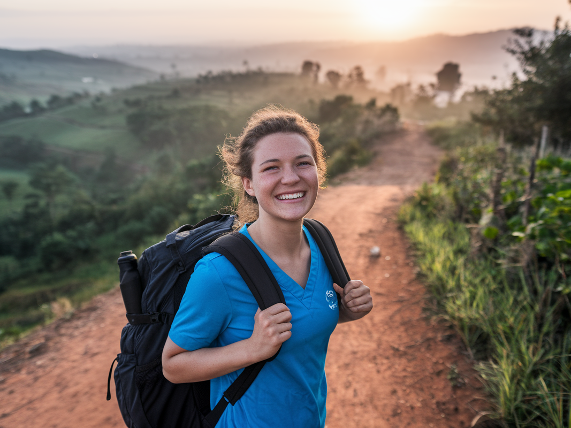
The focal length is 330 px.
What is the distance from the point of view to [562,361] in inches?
109

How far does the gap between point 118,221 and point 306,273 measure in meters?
36.1

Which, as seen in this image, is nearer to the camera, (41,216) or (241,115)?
(41,216)

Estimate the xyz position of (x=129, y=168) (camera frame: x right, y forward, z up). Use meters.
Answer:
(-32.04, 66.29, 9.42)

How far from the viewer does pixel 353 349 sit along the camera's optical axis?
4136 millimetres

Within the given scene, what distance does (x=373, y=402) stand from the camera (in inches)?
130

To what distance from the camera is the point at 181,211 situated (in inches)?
883

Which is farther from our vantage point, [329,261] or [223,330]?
[329,261]

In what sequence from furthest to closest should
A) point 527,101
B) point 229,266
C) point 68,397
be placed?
point 527,101
point 68,397
point 229,266

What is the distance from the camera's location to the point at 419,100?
70457mm

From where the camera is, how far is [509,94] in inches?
518

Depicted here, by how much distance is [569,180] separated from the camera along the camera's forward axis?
3.30 meters

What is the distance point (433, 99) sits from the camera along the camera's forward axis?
235 feet

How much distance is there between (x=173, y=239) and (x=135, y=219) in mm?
30489

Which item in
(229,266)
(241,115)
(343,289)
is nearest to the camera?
(229,266)

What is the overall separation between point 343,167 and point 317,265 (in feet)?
47.9

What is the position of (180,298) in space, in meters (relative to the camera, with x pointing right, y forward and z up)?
(-0.45, 1.39, -0.36)

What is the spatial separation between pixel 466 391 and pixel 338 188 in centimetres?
911

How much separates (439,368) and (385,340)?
0.74m

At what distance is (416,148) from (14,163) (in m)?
91.9

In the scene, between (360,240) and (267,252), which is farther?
(360,240)

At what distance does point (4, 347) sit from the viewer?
483cm

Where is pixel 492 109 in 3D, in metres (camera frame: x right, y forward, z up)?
(9.40, 15.21, 4.74)
